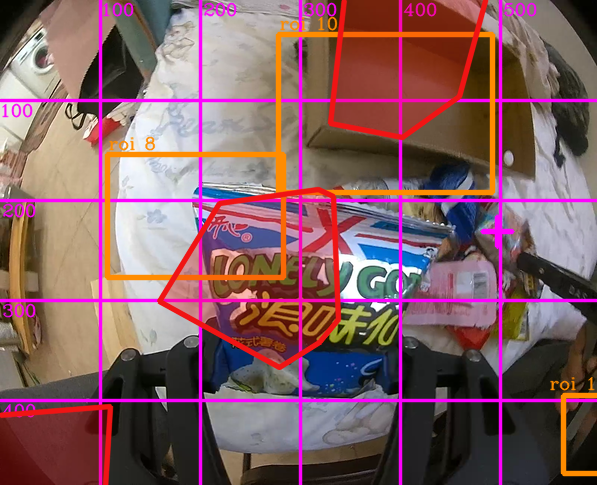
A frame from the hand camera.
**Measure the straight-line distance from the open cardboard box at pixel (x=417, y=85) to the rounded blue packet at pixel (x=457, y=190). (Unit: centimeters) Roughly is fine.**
About 16 cm.

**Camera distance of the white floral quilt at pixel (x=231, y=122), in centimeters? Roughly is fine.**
About 22 cm.

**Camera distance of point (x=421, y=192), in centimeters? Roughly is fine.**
About 18 cm.

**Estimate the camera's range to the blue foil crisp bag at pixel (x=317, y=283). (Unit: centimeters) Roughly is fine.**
About 7 cm.

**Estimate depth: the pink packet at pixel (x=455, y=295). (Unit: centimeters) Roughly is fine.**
About 17 cm.

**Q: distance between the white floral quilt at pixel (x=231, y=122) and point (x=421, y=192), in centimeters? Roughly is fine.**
About 21 cm.

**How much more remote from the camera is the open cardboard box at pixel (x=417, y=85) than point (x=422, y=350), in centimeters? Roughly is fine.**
About 15 cm.

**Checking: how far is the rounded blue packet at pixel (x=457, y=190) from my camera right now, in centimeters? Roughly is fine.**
About 17 cm.

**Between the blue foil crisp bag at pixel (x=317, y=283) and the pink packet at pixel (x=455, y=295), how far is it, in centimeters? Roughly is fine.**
About 17 cm.

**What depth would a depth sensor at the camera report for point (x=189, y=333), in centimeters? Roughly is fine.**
About 18 cm.

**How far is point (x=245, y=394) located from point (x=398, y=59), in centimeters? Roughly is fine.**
About 41 cm.

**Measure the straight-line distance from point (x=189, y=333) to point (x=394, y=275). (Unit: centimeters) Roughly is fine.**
About 19 cm.

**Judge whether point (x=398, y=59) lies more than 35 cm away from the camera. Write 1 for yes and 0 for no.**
0

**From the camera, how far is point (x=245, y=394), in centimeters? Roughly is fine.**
About 17 cm.

